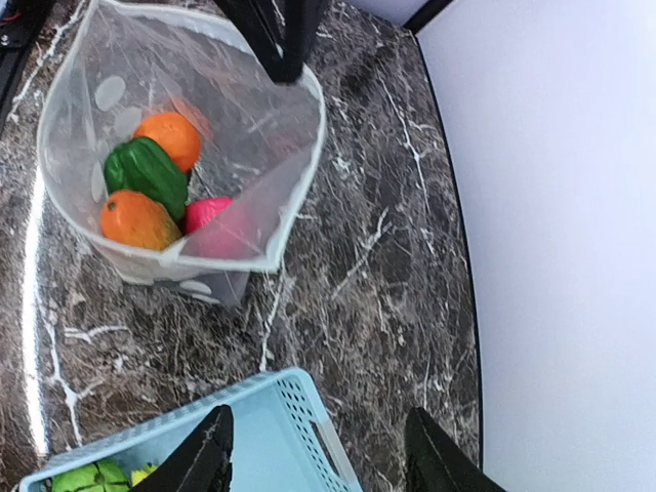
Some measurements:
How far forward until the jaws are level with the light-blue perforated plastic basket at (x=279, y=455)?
Approximately 15.6 cm.
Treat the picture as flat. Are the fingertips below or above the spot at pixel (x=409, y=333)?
Below.
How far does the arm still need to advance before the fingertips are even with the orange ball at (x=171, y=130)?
Approximately 26.8 cm.
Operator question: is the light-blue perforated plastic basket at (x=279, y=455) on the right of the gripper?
Nope.
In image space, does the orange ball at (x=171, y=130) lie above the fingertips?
Yep.
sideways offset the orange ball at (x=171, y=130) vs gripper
14.6 cm to the left.
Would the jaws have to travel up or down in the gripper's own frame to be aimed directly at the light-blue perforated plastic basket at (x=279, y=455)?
Down.
